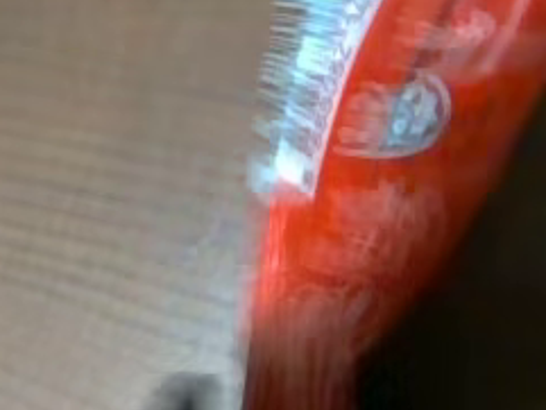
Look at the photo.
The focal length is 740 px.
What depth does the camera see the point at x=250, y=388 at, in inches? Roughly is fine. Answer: roughly 3 in
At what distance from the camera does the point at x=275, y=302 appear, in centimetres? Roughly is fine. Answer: roughly 8 cm
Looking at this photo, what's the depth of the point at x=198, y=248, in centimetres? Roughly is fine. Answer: roughly 11 cm
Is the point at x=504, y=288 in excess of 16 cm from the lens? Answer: no
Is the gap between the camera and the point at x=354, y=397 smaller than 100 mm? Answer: yes
